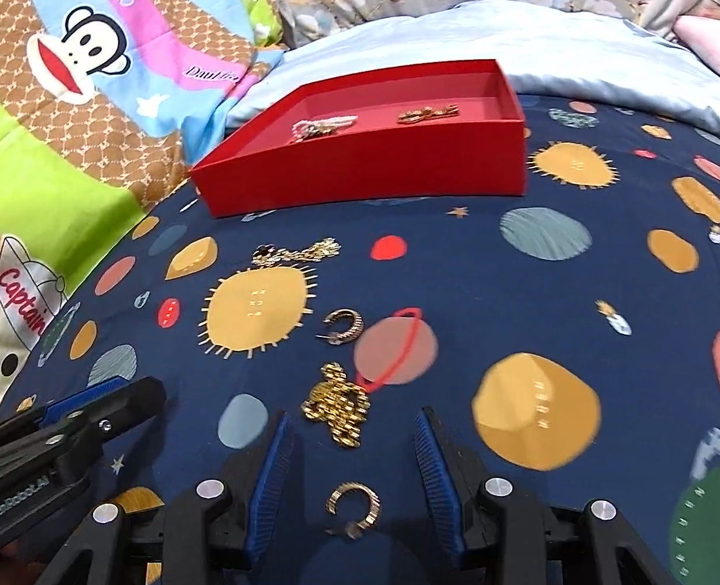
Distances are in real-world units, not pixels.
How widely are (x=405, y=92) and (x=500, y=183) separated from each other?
250 millimetres

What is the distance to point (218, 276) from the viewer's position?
0.728 ft

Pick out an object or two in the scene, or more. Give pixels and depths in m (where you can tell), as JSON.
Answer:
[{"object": "gold hoop earring", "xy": [355, 507]}, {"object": "red tray", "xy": [368, 164], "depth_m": 0.215}]

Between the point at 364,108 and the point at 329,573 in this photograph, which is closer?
the point at 329,573

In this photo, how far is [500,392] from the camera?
123mm

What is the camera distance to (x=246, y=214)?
273 millimetres

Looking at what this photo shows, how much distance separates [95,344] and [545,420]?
280 millimetres

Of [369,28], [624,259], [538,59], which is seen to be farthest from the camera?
[369,28]

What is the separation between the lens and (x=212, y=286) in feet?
0.707

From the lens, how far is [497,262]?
0.169 meters

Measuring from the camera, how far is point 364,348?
0.507ft

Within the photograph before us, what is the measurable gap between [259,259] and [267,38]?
940mm

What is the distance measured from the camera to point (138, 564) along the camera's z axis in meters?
0.054

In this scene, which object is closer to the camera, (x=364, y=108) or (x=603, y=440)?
(x=603, y=440)

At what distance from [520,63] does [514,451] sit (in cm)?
44.4

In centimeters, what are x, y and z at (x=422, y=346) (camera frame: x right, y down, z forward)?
(2.6, 2.2, 14.8)

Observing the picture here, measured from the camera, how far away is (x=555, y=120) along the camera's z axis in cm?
28.6

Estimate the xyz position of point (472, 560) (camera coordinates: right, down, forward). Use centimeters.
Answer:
(2.4, 5.5, 5.8)
